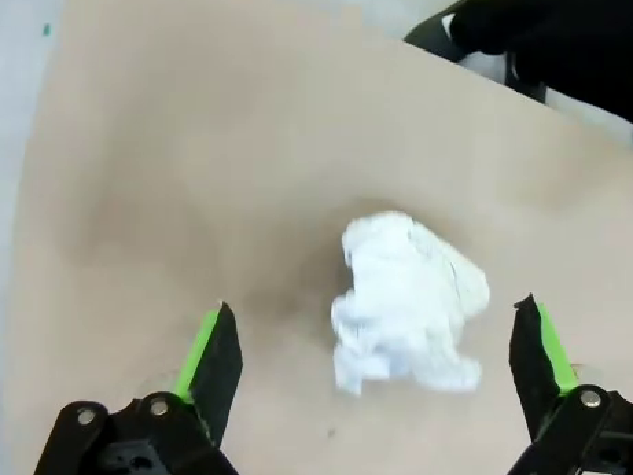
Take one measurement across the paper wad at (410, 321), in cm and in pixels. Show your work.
Physical span ≈ 5.0 cm
Endpoints: (410, 217), (410, 378)
Span in the image = 378 − 217 = 161 px
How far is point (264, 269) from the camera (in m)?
0.163
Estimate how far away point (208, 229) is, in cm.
15.5
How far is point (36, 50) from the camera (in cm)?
86.3
